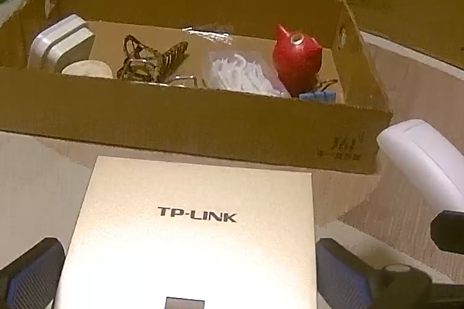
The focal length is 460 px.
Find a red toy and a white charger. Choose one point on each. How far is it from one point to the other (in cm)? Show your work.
Red toy: pixel (297, 56), depth ≈ 38.4 cm
White charger: pixel (58, 44), depth ≈ 37.3 cm
Offset across the image ≈ 20.5 cm
Depth offset = 38.4 - 37.3 = 1.1 cm
Distance = √(offset across the image² + depth offset²) = √(20.5² + 1.1²) = 20.5 cm
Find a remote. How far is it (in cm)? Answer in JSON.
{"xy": [428, 163], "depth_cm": 19.2}
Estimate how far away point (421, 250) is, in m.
0.30
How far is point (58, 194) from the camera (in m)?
0.32
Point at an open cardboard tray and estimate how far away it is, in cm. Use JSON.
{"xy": [141, 120], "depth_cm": 34.0}
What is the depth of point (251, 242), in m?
0.14
